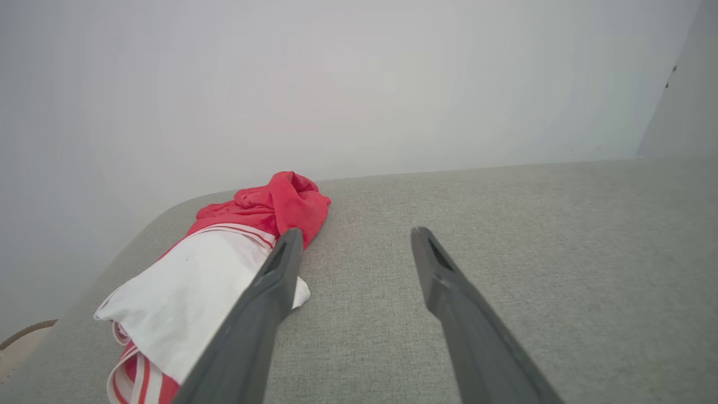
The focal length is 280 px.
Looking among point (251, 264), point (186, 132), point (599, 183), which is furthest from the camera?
point (186, 132)

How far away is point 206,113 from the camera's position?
1.875 feet

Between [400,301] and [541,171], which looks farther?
[541,171]

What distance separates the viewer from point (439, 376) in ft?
0.62

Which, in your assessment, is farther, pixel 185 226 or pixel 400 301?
pixel 185 226

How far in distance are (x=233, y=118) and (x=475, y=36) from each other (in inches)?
19.69

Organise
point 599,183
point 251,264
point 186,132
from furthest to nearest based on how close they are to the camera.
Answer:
1. point 186,132
2. point 599,183
3. point 251,264

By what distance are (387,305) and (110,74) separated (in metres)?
0.66

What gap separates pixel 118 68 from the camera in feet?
1.67

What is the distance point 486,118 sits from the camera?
57.7 cm

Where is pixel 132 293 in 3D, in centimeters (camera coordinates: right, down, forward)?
(-17.0, 7.5, 20.4)

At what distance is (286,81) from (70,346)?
0.49 m

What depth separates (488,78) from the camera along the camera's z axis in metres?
0.54

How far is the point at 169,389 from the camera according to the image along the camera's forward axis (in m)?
0.19

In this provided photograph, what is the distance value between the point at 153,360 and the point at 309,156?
0.48 metres

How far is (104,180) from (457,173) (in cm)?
78.8

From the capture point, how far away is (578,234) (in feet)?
0.93

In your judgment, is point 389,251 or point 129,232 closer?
point 389,251

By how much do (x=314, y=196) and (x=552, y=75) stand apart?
20.92 inches

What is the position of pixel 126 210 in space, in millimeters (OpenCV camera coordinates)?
(-584, 38, 687)

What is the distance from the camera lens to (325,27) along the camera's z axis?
49.0 cm

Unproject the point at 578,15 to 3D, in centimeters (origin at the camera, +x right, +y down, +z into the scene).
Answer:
(39.8, -32.2, 47.2)

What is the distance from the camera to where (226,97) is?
0.56 metres
